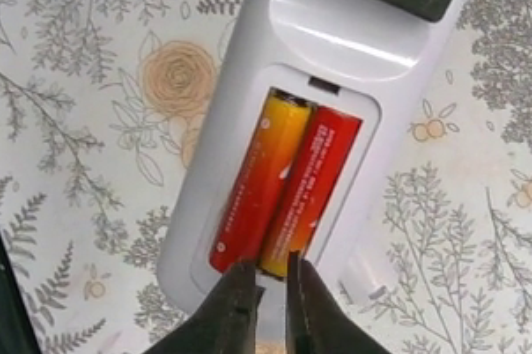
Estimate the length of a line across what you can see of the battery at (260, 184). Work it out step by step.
True span: about 1.1 cm
Edge pixels: (236, 176), (281, 192)
Span in pixels = sqrt((281 - 236)^2 + (192 - 176)^2) = 48 px
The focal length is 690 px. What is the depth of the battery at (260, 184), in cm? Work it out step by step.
Depth = focal length * true span / span in pixels = 690 * 1.1 / 48 = 15.8 cm
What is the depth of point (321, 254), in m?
0.16
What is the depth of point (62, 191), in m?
0.36
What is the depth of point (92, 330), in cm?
35.7
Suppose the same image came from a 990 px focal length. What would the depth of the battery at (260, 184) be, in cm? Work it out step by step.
Depth = focal length * true span / span in pixels = 990 * 1.1 / 48 = 22.7 cm
